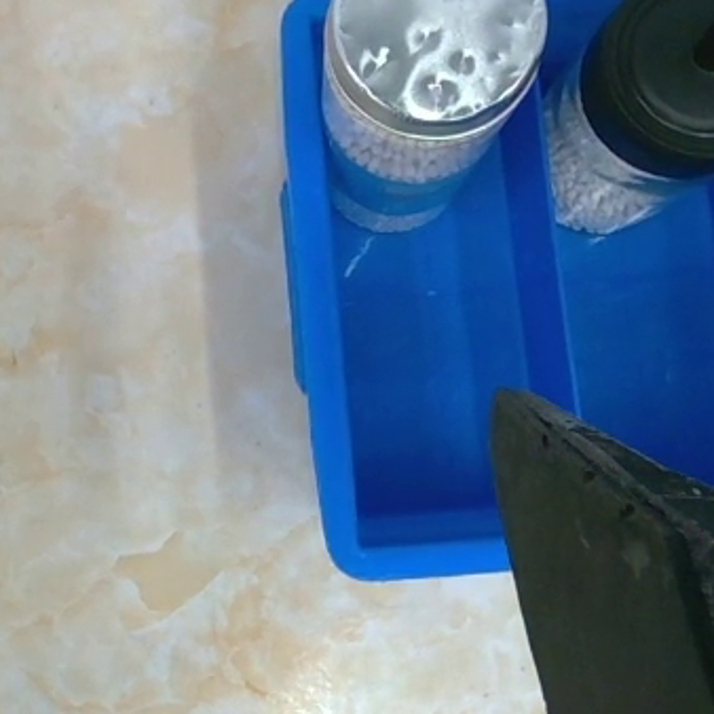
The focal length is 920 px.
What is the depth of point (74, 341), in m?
0.39
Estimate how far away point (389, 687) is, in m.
0.36
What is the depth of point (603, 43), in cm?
27.8
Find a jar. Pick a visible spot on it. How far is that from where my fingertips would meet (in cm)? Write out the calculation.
Where the fingertips would meet: pixel (224, 410), depth ≈ 14.9 cm
Jar: pixel (436, 15), depth ≈ 23.8 cm
Ahead = object depth - fingertip depth = 23.8 - 14.9 = 8.9 cm
Right of the fingertips ≈ 5.5 cm
Down from the fingertips ≈ -9.1 cm
Straight-line distance = √(ahead² + right² + down²) = √(8.9² + 5.5² + (-9.1)²) = 13.9 cm
